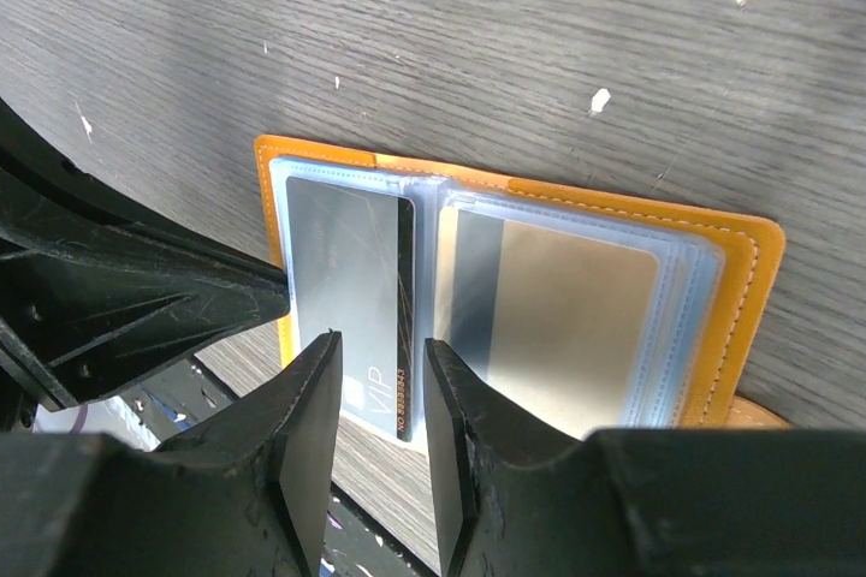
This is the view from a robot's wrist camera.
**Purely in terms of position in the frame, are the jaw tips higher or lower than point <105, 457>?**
The jaw tips are higher in the frame.

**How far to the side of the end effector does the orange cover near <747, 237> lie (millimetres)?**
Just about 74 millimetres to the right.

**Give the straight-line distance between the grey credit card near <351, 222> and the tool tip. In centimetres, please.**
It measures 4.0 centimetres.

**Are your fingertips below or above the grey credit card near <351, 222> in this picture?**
The fingertips appear below the grey credit card near <351, 222> in the picture.

